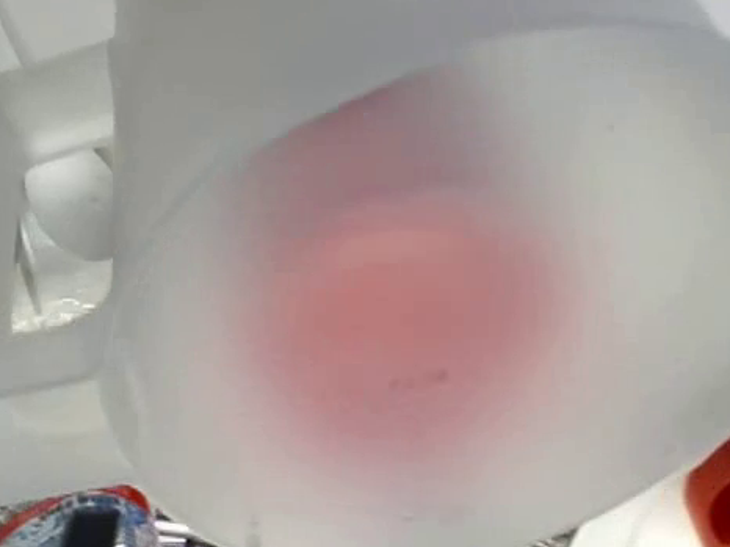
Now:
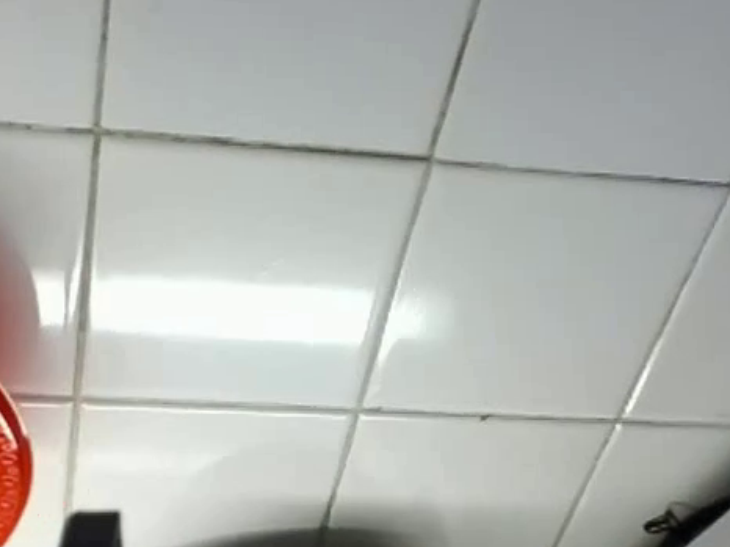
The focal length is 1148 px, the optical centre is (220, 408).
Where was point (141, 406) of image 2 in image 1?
hidden
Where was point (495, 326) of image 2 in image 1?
out of view
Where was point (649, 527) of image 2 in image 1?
out of view
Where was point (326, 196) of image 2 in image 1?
out of view
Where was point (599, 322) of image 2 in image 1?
out of view
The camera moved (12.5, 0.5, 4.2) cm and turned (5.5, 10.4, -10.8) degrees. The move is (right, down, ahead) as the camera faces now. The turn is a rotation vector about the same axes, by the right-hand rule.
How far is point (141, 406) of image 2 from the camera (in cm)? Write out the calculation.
In image 1: hidden, so can't triangulate
Depth: about 44.7 cm
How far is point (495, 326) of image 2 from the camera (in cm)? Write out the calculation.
In image 1: out of view, so can't triangulate
Depth: about 43.8 cm
